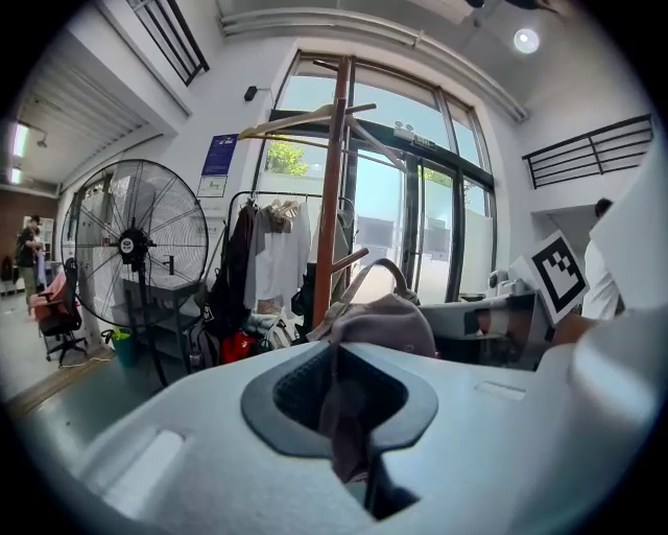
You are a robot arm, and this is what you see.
What's the depth to the point at (385, 278)? Answer in metres.
1.69 m

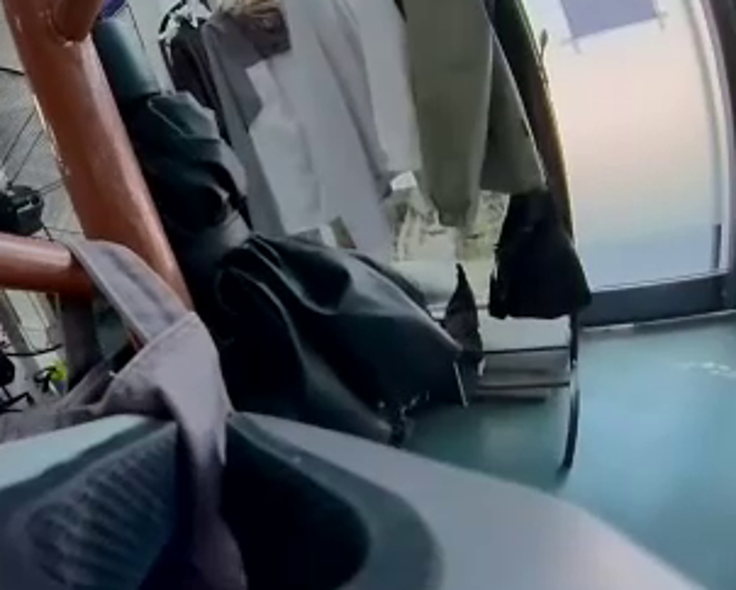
What's the depth to the point at (515, 162)? Answer in metres.
0.71 m

